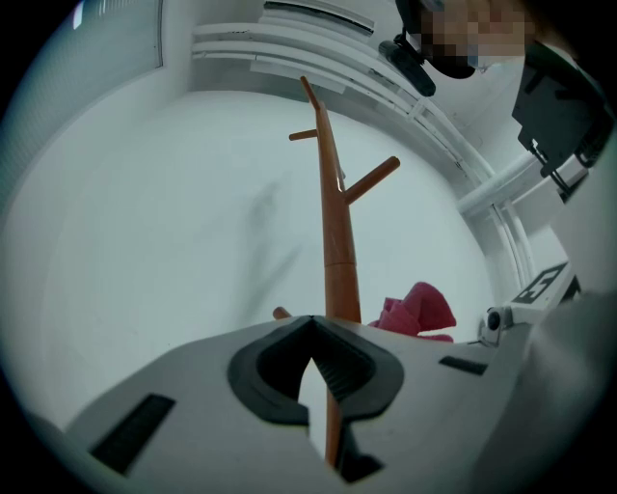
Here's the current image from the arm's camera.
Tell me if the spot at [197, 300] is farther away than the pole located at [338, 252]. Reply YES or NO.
YES
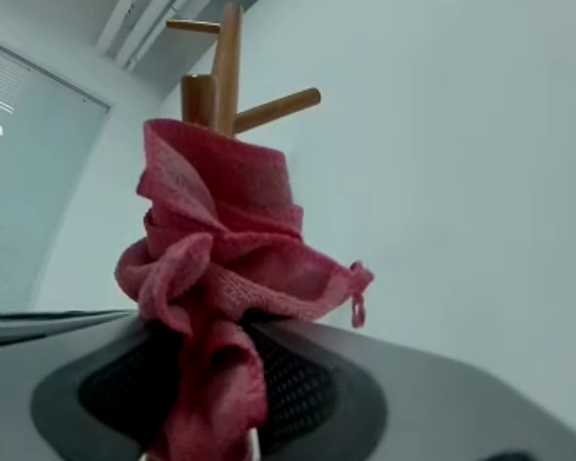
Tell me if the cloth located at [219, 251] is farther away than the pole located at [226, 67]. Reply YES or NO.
NO
